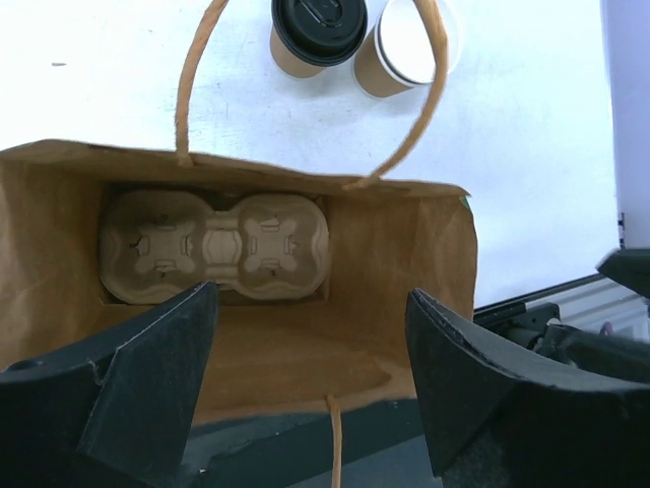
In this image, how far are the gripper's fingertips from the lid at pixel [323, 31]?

11.2 inches.

